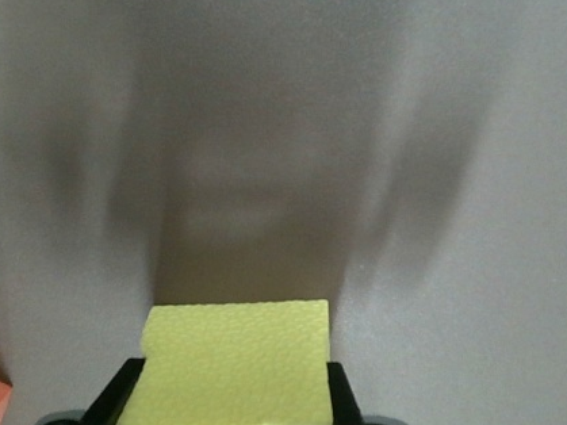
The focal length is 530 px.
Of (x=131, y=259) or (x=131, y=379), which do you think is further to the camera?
(x=131, y=259)

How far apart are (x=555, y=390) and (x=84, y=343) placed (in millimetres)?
164

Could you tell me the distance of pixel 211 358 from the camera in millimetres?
148

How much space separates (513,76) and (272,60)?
0.226 feet

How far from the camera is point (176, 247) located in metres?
0.170

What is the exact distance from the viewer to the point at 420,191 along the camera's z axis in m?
0.161

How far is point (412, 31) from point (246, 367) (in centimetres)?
10.4

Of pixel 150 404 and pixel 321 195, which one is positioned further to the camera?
pixel 321 195

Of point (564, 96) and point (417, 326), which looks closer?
point (564, 96)

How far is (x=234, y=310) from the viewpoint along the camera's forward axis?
0.563 feet

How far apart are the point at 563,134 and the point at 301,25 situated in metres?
0.083

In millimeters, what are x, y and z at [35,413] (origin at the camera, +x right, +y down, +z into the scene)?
(-93, 75, 194)

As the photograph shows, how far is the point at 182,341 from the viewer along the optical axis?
0.155m

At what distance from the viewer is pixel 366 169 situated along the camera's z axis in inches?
6.29

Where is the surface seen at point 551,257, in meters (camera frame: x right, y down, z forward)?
(0.084, 0.014, 0.167)

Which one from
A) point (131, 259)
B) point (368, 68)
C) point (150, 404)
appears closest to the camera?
point (150, 404)

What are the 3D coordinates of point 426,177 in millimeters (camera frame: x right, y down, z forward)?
(43, -10, 160)

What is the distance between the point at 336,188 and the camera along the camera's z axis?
162mm

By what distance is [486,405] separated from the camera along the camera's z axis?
0.607 ft

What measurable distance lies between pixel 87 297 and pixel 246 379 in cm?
7.1

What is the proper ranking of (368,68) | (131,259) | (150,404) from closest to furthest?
(150,404) < (368,68) < (131,259)

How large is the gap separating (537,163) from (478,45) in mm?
40

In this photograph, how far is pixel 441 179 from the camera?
0.160 meters
